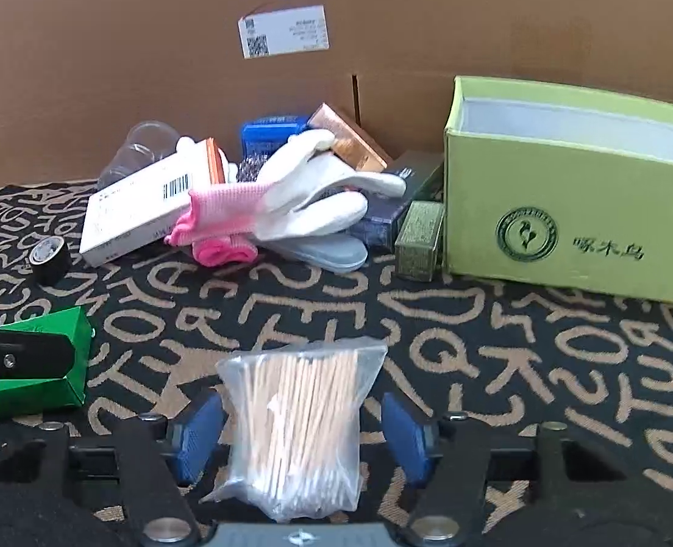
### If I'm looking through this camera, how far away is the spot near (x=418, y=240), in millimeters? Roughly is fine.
257

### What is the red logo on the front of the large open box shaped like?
The logo on the large open box is not red; it is a dark round emblem.

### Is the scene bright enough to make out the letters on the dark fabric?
Yes, the lighting is bright enough for the tan letters to be clearly seen.

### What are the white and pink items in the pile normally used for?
Protecting the hands

